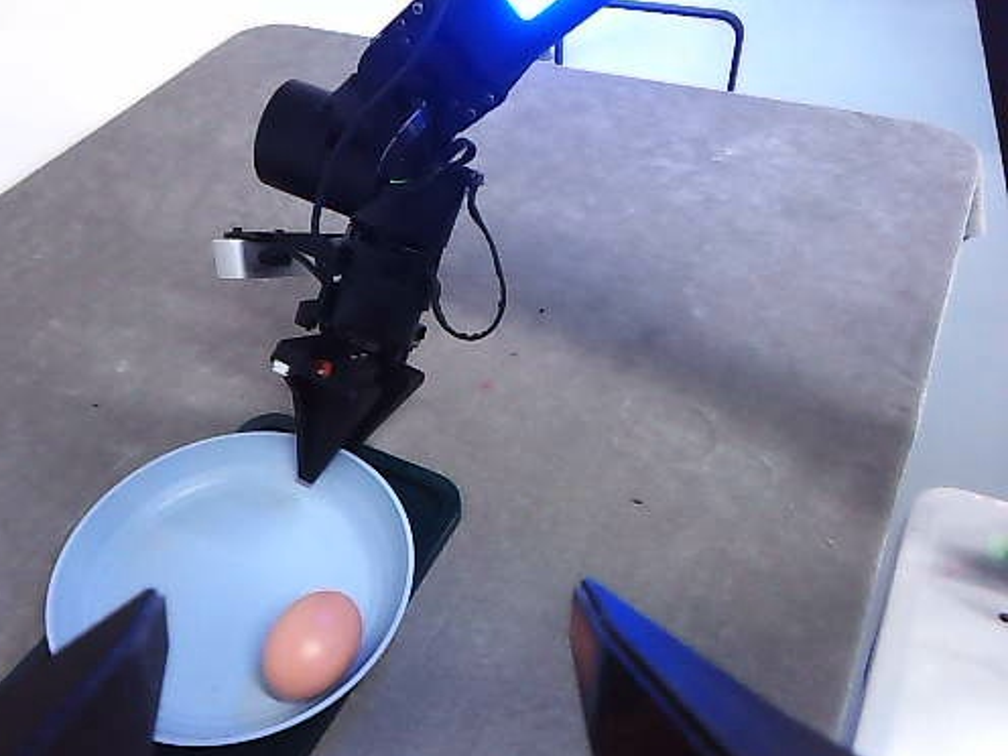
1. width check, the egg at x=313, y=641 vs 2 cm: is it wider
yes
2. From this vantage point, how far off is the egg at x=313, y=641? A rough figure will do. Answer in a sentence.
From the lens, the egg at x=313, y=641 is about 46 cm away.
